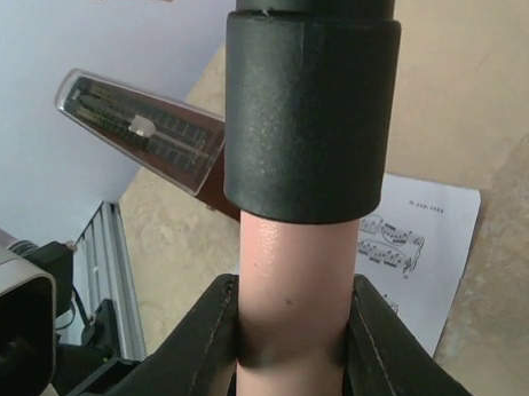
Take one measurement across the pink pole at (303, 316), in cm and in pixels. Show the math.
True span: about 1.9 cm
Edges: (239, 315), (347, 318)
Apparent span = sqrt((347 - 239)^2 + (318 - 315)^2) = 108 px
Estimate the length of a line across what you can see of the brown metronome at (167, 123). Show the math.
True span: about 6.5 cm
Edges: (142, 165), (181, 101)
Apparent span = sqrt((181 - 142)^2 + (165 - 101)^2) = 75 px
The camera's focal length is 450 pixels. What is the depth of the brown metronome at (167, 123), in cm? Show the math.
Distance from the camera = focal length * true span / apparent span = 450 * 6.5 / 75 = 39.0 cm
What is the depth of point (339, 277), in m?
0.074
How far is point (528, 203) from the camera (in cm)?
25.8
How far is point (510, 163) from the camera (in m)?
0.275
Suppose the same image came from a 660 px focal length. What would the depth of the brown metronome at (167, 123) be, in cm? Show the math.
Distance from the camera = focal length * true span / apparent span = 660 * 6.5 / 75 = 57.2 cm
